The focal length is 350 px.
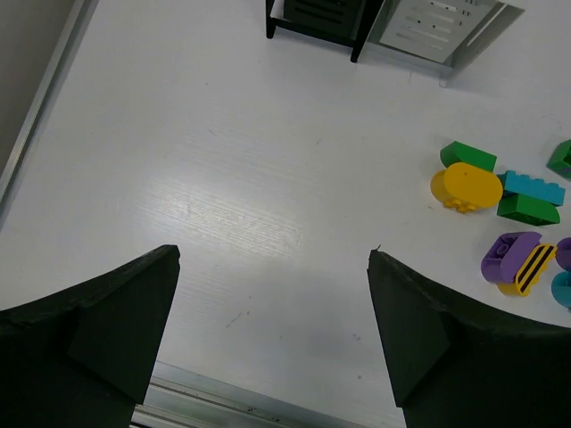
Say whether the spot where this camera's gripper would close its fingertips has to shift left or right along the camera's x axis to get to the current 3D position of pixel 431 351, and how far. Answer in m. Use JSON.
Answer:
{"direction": "right", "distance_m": 0.041}

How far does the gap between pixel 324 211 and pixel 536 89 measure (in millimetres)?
293

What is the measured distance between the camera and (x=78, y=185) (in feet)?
1.220

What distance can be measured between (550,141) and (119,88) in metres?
0.494

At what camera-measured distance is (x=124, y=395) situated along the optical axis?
10.2 cm

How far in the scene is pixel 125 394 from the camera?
0.103 meters

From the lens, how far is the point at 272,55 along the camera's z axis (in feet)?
1.309

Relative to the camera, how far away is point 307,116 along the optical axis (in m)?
0.392

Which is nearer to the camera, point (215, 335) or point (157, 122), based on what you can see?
point (215, 335)

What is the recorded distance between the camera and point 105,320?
0.299ft

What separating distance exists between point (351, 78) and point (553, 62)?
0.246m

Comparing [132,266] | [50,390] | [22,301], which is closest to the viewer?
[50,390]

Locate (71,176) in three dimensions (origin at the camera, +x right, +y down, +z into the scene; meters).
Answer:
(-0.229, -0.043, 0.373)

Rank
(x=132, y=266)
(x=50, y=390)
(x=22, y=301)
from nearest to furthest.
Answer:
(x=50, y=390)
(x=132, y=266)
(x=22, y=301)

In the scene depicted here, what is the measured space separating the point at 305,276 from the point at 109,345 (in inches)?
11.27

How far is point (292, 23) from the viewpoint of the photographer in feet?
1.257

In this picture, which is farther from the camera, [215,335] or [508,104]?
[508,104]

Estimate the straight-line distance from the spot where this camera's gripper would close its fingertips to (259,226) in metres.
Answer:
0.226

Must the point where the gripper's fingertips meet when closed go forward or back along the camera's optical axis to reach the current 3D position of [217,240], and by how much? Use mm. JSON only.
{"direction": "forward", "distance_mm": 221}

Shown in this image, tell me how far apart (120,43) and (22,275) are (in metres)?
0.274

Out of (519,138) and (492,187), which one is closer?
(492,187)

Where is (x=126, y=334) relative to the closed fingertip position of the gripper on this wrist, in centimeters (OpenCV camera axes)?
(-4.1, 1.8, -4.6)

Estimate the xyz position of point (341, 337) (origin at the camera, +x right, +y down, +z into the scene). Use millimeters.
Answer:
(58, 125, 364)

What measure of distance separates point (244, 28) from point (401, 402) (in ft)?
1.351

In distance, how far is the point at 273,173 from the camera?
382mm

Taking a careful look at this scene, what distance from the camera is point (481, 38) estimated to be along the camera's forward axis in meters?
0.322

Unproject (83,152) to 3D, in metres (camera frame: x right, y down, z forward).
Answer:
(-0.219, -0.070, 0.376)
